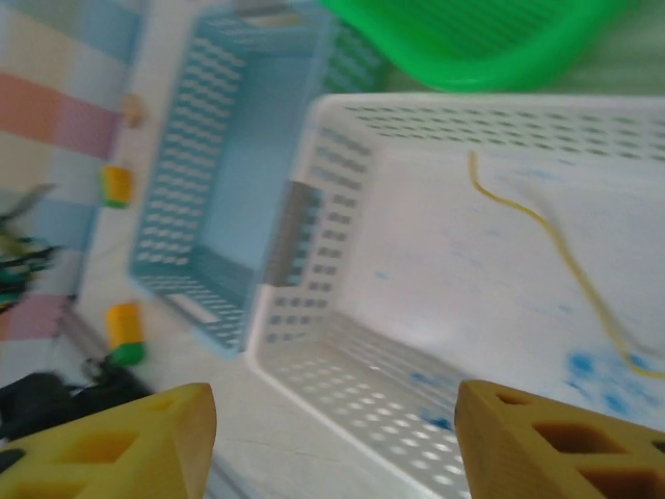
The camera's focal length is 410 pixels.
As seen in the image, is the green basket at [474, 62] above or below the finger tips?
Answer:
In the image, the green basket at [474, 62] is above the finger tips.
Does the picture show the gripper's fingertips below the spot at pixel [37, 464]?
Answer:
No.
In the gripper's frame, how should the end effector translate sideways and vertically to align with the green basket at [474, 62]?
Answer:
Shift 2.9 in right and 2.6 in up.
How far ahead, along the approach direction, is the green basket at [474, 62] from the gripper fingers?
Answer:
6.5 in more.
